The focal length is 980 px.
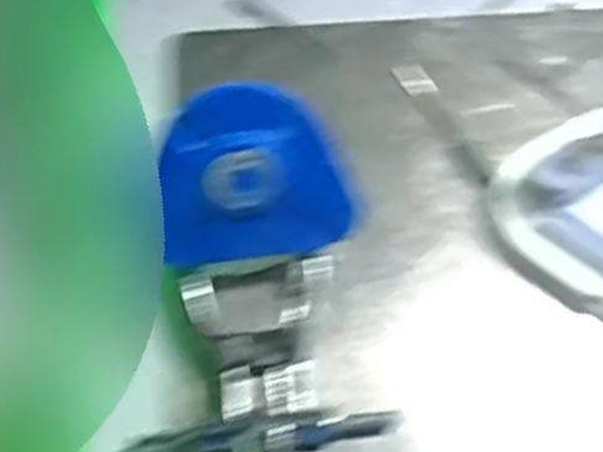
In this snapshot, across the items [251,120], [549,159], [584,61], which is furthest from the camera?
[584,61]

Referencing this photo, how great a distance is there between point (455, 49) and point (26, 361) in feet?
0.57

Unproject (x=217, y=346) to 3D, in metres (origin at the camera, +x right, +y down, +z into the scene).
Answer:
(-0.024, 0.034, 0.284)

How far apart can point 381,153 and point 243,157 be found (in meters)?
0.06

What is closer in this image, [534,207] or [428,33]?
[534,207]

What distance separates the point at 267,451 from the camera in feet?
0.89

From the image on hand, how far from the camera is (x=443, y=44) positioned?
33.3 centimetres

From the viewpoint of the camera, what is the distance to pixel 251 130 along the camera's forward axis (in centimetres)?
26.7

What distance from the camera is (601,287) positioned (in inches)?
11.27

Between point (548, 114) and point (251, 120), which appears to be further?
point (548, 114)

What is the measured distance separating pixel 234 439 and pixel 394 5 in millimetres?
160

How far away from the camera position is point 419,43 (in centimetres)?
33.3

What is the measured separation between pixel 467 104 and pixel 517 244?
0.175 ft

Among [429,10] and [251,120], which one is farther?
[429,10]

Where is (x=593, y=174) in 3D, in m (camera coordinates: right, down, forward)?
(0.086, -0.016, 0.294)

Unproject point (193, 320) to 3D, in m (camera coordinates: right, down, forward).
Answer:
(-0.032, 0.027, 0.285)

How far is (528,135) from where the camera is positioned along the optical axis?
1.035 feet

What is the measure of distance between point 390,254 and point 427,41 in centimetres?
7.9

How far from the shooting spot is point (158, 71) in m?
0.33

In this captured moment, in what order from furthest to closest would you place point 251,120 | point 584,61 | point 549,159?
point 584,61 → point 549,159 → point 251,120

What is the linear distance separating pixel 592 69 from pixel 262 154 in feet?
0.42

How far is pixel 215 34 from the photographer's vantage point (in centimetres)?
33.5

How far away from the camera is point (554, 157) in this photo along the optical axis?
11.58 inches
